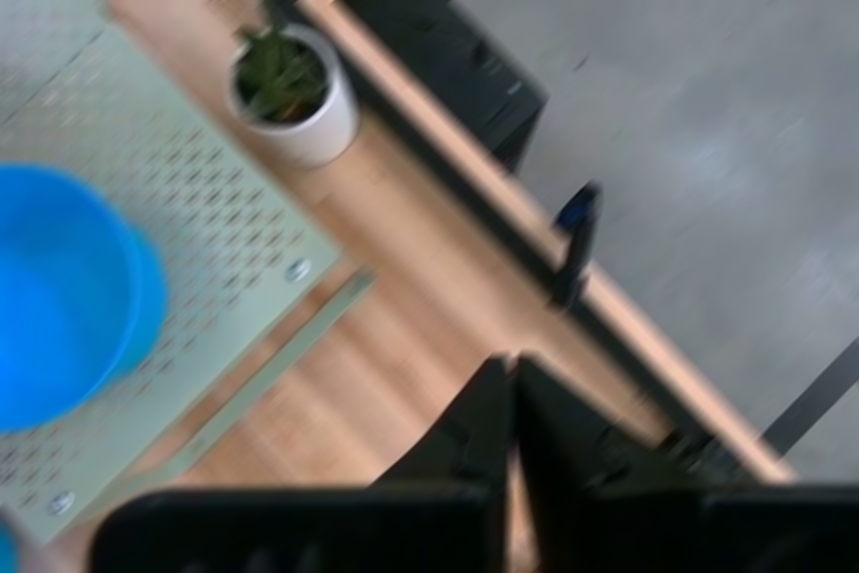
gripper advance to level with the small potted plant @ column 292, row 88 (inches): 10.9
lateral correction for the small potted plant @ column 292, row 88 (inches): left by 5.1
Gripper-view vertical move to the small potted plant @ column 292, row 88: up
